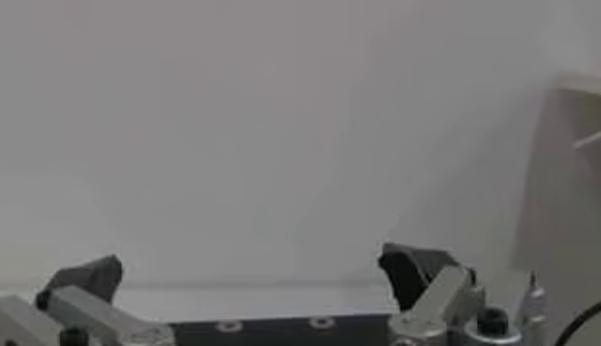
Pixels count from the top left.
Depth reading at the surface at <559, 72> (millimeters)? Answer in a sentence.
Its depth is about 624 millimetres.
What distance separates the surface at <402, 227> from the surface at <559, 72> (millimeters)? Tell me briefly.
Somewhere around 206 millimetres.
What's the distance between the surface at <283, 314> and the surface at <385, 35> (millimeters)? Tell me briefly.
Roughly 268 millimetres in a straight line.
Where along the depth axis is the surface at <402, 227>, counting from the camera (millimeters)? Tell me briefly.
About 639 millimetres.
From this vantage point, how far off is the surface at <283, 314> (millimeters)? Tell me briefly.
Estimated at 582 millimetres.
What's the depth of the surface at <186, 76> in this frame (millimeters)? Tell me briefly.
Around 566 millimetres.
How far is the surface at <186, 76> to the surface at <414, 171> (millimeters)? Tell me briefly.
About 234 millimetres.
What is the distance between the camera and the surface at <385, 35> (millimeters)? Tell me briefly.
Roughly 589 millimetres.
